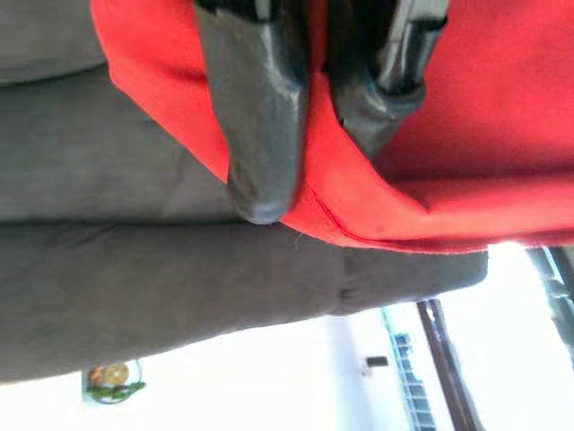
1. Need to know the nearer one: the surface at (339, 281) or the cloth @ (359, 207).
the cloth @ (359, 207)
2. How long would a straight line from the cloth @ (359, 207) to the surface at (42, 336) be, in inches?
22.7 inches
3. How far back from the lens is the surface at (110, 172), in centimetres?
55.4 centimetres
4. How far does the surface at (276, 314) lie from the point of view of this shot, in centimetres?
75.0 centimetres
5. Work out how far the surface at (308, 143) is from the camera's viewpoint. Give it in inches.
2.6 inches
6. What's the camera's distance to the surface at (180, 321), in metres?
0.600 metres
